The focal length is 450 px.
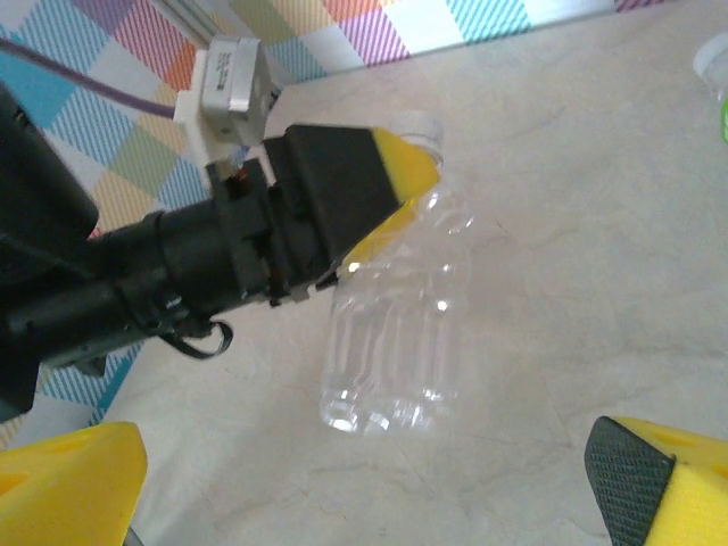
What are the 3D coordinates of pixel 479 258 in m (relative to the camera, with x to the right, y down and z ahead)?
(0.112, -0.015, 0.416)

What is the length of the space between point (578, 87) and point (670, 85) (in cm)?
8.0

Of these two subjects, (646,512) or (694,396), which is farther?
(694,396)

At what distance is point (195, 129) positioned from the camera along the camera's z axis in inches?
8.09

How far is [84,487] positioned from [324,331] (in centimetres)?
41.5

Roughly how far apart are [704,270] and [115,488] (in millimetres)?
365

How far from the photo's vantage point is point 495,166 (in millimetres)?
453

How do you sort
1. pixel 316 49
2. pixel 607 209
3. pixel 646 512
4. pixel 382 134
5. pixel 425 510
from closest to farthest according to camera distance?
1. pixel 646 512
2. pixel 382 134
3. pixel 425 510
4. pixel 607 209
5. pixel 316 49

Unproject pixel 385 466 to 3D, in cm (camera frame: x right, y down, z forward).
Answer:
(2.2, 16.3, 37.7)

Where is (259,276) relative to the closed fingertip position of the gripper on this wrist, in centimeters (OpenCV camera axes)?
(-4.0, -3.4, 8.4)

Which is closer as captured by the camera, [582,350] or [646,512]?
[646,512]

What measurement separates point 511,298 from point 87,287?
0.31 m

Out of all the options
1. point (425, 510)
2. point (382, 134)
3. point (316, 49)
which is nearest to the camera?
point (382, 134)

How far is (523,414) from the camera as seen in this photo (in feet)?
1.09

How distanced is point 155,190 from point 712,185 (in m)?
0.74

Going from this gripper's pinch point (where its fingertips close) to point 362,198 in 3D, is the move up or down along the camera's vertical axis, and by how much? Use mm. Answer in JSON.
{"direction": "up", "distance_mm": 66}

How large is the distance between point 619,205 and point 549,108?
5.54 inches

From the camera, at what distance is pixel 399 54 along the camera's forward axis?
63.8cm

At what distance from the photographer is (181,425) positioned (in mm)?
558

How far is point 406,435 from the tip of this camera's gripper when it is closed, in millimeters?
306

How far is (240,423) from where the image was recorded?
501mm

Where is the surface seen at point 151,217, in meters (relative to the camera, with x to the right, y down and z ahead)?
(-0.096, -0.026, 0.207)

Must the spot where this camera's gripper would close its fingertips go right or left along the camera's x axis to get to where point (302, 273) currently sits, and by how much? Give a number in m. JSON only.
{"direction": "left", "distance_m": 0.025}

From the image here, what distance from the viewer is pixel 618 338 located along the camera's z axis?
31.9 cm

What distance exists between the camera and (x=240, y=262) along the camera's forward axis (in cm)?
17.7

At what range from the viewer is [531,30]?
51.5 centimetres
